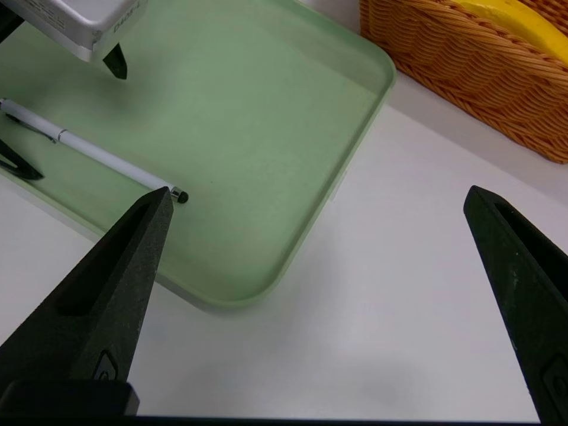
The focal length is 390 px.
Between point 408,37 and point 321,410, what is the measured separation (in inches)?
11.13

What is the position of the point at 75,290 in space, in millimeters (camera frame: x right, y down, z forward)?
(-43, 16, 78)

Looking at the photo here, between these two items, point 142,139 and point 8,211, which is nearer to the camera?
point 8,211

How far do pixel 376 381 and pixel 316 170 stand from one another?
0.480 feet

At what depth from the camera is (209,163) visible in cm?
26.8

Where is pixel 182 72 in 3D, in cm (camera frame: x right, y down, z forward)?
(-7.9, -10.9, 29.8)

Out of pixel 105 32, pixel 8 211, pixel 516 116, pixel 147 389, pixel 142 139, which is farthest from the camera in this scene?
pixel 516 116

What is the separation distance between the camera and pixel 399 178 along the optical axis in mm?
297

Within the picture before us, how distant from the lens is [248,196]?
263 millimetres

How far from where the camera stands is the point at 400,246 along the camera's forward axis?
0.889ft

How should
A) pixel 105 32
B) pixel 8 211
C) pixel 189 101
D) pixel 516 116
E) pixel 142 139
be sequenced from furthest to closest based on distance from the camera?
pixel 516 116 > pixel 189 101 > pixel 142 139 > pixel 8 211 > pixel 105 32

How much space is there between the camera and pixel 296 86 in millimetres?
315

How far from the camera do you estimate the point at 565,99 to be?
27.0cm

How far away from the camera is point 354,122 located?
311 mm

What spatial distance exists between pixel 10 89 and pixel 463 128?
35.4 cm

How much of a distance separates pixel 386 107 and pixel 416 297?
16.3cm

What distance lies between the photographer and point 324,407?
0.215m

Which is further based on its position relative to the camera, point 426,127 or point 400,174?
point 426,127

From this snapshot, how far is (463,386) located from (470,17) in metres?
0.241

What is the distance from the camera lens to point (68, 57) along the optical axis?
284 mm

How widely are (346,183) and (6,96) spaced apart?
244mm

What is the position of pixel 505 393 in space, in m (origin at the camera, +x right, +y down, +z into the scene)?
(0.140, 0.114, 0.239)

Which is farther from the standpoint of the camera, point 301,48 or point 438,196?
point 301,48
